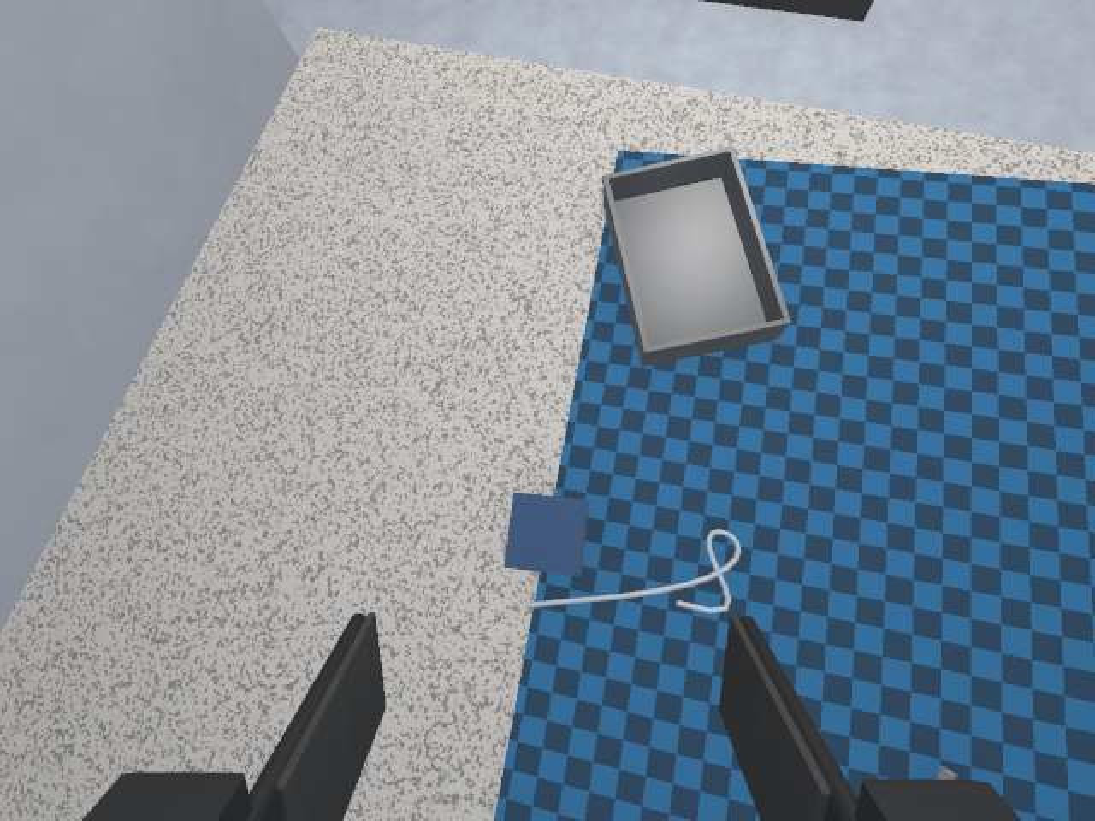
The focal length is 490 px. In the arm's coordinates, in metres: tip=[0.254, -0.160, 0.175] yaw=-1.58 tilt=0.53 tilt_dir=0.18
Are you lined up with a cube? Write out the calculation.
Cube: at (546, 534)
Where the gripper would land: (593, 564)
Gap right in the image ≈ -0.026 m
Gap up in the image ≈ 0.020 m
Image right, in the arm's axes = (cos(yaw), sin(yaw)) = (cos(-1.58), sin(-1.58)) = (-0.009, -1.000)
Image up, in the arm's axes = (-sin(yaw), cos(yaw)) = (1.000, -0.009)
Move = gap right × image right + gap up × image up = -0.026 × (-0.009, -1.000) + 0.020 × (1.000, -0.009) = (0.020, 0.026) m
New position = tip + move = (0.254, -0.160) + (0.020, 0.026) = (0.274, -0.134) m
Distance to move = √(0.020² + 0.026²) = 0.033 m
Lined up (within 0.02 m)? 0.033 ≥ 0.02, so no
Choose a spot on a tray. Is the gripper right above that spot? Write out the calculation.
Tray: at (692, 257)
Where the gripper would land: (593, 564)
Gap right in the image ≈ 0.078 m
Gap up in the image ≈ 0.225 m
Image right, in the arm's axes = (cos(yaw), sin(yaw)) = (cos(-1.58), sin(-1.58)) = (-0.009, -1.000)
Image up, in the arm's axes = (-sin(yaw), cos(yaw)) = (1.000, -0.009)
Move = gap right × image right + gap up × image up = 0.078 × (-0.009, -1.000) + 0.225 × (1.000, -0.009) = (0.224, -0.080) m
New position = tip + move = (0.254, -0.160) + (0.224, -0.080) = (0.478, -0.240) m
Distance to move = √(0.224² + (-0.080)²) = 0.238 m
Lined up (within 0.02 m)? 0.238 ≥ 0.02, so no
